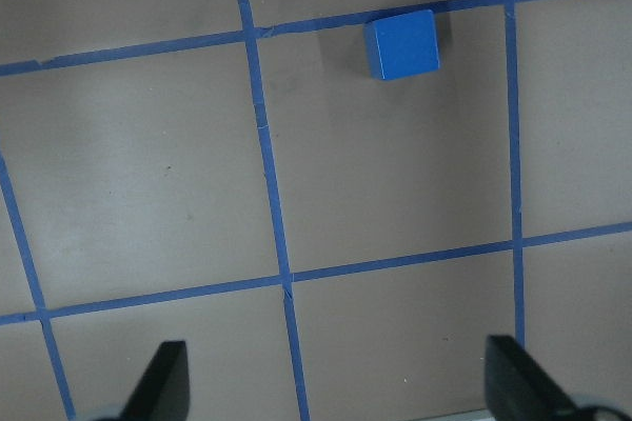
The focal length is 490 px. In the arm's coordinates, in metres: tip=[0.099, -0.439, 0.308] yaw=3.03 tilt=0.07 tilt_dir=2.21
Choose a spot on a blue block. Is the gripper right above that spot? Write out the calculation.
Blue block: pixel (401, 43)
Going straight down, the gripper lands at: (295, 182)
Gap right in the picture ≈ 0.089 m
Gap up in the picture ≈ 0.124 m
Picture right, in the arm's axes = (cos(yaw), sin(yaw)) = (cos(3.03), sin(3.03)) = (-0.994, 0.111)
Picture up, in the arm's axes = (-sin(yaw), cos(yaw)) = (-0.111, -0.994)
Move = gap right · picture right + gap up · picture up = 0.089 · (-0.994, 0.111) + 0.124 · (-0.111, -0.994) = (-0.102, -0.113) m
New position = tip + move = (0.099, -0.439) + (-0.102, -0.113) = (-0.003, -0.552) m
Length of the move = √((-0.102)² + (-0.113)²) = 0.152 m
Lined up (within 0.02 m)? 0.152 ≥ 0.02, so no
